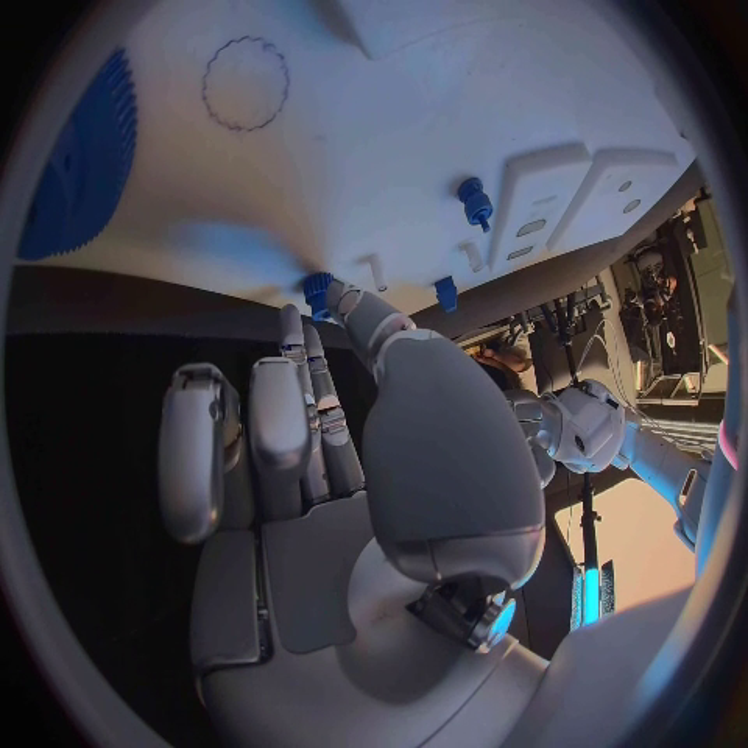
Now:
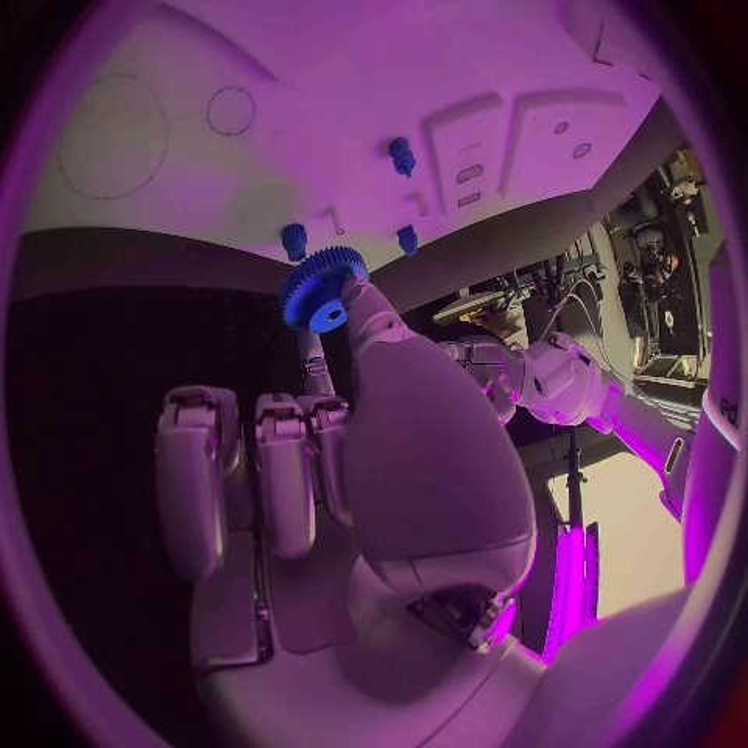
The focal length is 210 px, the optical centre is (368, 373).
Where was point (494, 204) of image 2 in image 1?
[537, 256]
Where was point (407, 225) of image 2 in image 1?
[447, 276]
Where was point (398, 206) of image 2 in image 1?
[448, 258]
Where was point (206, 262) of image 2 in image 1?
[206, 310]
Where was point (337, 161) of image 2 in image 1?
[396, 197]
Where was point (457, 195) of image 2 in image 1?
[511, 248]
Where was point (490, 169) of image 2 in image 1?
[551, 223]
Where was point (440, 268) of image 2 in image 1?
[462, 314]
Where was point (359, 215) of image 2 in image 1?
[401, 265]
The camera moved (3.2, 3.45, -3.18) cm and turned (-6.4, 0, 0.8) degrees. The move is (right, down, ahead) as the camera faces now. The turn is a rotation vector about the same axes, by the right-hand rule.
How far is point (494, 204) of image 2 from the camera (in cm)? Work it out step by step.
Same point in image 1: (537, 256)
Lens distortion: too large to triangulate
Depth by eye ~ 18.4 cm
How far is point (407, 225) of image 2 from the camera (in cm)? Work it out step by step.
Same point in image 1: (447, 276)
Lens distortion: too large to triangulate
Depth by eye ~ 20.6 cm
